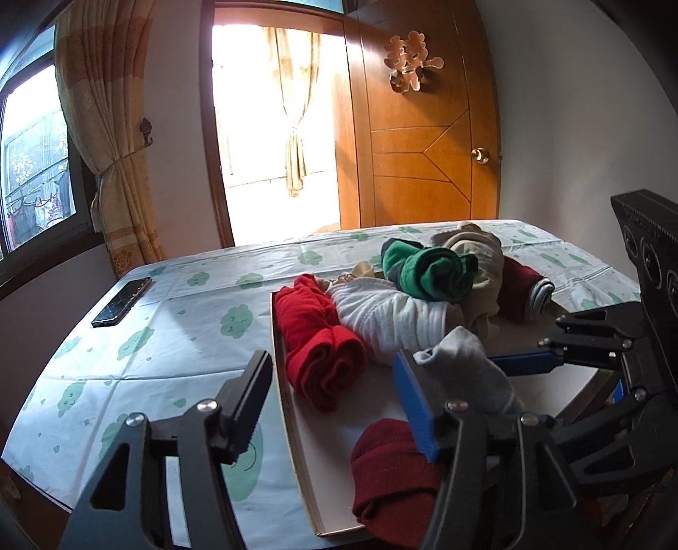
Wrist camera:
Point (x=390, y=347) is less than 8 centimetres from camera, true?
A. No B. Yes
A
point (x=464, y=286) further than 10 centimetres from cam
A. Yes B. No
A
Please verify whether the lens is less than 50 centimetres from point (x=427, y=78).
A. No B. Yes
A
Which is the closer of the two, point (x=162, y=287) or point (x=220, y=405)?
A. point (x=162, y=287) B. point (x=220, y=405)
B
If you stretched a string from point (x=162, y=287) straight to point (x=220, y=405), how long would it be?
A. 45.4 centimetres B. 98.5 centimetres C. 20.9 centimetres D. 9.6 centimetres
A
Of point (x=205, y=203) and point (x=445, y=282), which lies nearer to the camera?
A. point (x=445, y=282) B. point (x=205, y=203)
A
